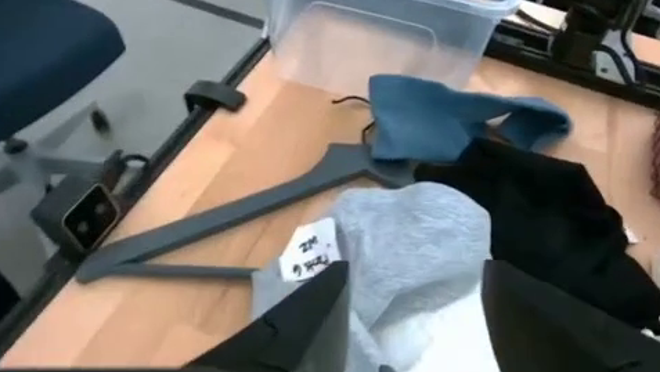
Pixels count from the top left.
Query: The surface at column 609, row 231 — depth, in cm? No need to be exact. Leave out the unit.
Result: 35
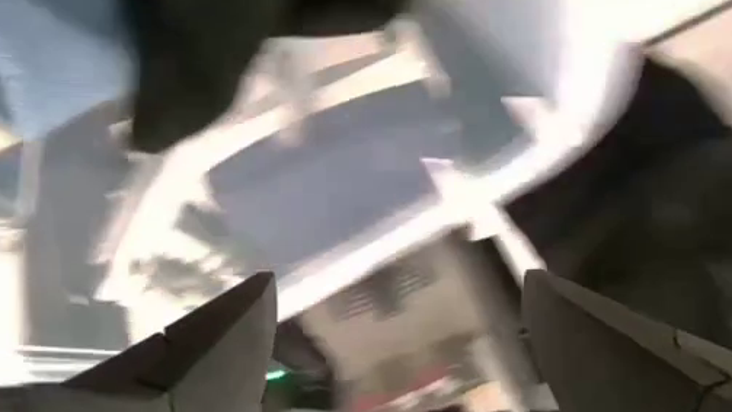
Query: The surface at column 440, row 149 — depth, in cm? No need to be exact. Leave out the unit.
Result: 17
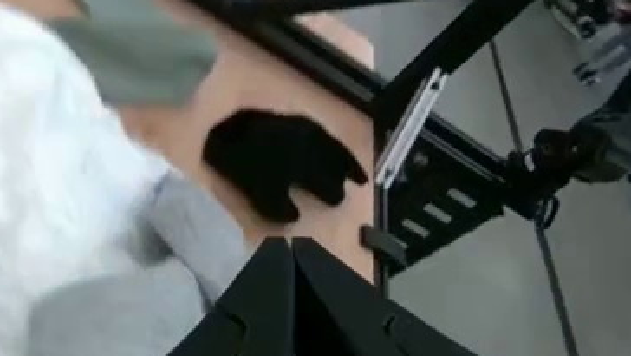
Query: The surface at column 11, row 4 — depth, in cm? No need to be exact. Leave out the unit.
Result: 47
